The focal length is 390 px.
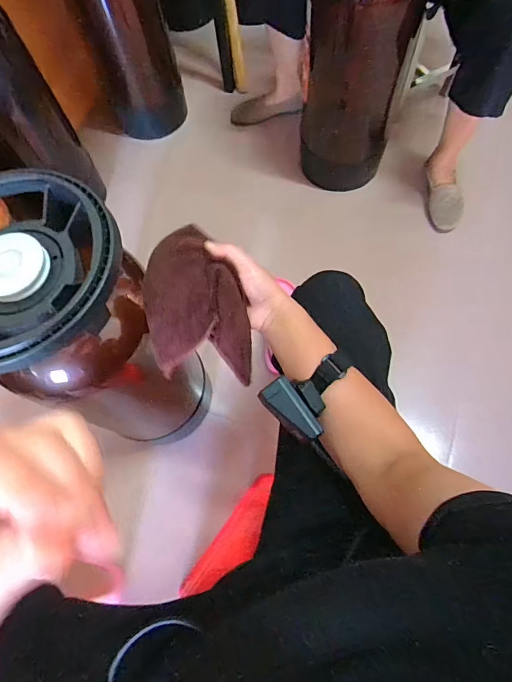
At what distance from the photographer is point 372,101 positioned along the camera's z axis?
94.8cm

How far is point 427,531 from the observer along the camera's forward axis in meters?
0.277

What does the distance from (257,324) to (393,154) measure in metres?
1.166

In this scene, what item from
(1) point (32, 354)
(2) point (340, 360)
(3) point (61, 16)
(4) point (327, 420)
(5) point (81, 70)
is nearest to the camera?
(1) point (32, 354)

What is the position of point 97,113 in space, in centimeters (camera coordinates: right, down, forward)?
(-50.6, -72.6, 125.9)

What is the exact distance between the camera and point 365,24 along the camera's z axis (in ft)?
2.648

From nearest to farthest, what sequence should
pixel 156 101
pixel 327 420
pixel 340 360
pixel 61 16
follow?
pixel 327 420, pixel 340 360, pixel 61 16, pixel 156 101

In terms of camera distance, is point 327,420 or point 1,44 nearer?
point 327,420

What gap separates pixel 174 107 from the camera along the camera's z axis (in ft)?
4.322

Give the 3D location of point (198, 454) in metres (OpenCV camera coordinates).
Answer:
(-0.132, 0.262, 0.909)

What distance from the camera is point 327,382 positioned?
40.6cm

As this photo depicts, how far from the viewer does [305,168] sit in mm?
1155

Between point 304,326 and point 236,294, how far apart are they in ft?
0.271

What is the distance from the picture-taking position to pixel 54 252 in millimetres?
428

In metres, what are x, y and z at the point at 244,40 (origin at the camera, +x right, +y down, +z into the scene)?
(-0.038, -0.970, 1.273)

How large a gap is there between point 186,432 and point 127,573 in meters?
0.303

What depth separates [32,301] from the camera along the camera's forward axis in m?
0.412

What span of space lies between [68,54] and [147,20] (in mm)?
247

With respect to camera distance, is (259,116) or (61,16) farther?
(259,116)

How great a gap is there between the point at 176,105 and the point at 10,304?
3.859 ft

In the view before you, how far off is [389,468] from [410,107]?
1312 mm

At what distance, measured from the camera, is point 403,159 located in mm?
1286

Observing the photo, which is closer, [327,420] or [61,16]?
[327,420]
